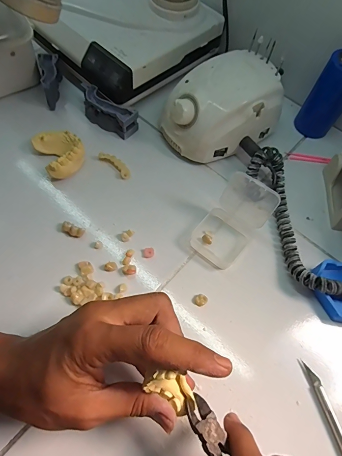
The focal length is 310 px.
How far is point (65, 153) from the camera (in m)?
0.370
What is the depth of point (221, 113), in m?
0.354
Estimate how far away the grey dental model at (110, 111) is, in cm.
41.6
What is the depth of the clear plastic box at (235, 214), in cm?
36.3
